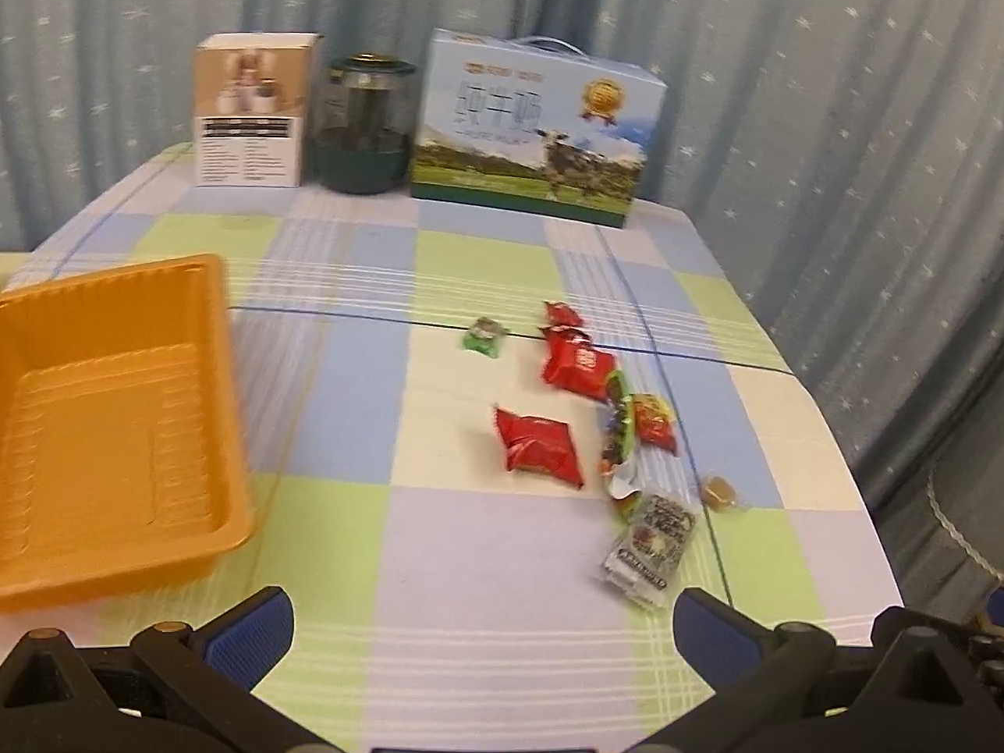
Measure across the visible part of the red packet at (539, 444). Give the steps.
Actual size ≈ 3.9 cm
Edges: (533, 473), (546, 418)
Size in pixels = √((546 − 533)² + (473 − 418)²) = 57 px
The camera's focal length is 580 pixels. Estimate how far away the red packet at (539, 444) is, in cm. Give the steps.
Depth = focal length × actual size ÷ size in pixels = 580 × 3.9 ÷ 57 = 39.7 cm
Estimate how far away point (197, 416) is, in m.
0.369
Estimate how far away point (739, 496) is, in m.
0.412
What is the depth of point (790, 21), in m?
0.615
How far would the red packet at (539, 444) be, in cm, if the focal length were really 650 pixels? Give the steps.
Depth = focal length × actual size ÷ size in pixels = 650 × 3.9 ÷ 57 = 44.5 cm
